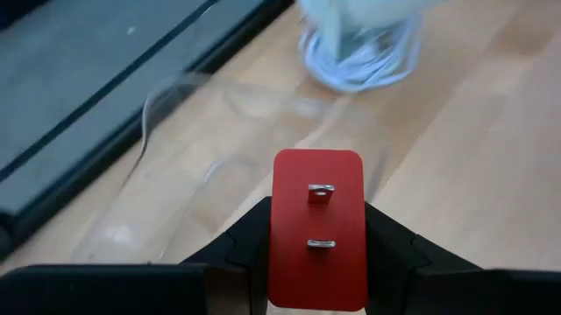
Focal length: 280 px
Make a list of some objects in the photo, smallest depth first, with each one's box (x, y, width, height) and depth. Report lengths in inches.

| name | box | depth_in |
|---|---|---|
| white cable | [299, 16, 123, 77] | 11.7 |
| clear plastic container | [73, 74, 316, 189] | 12.0 |

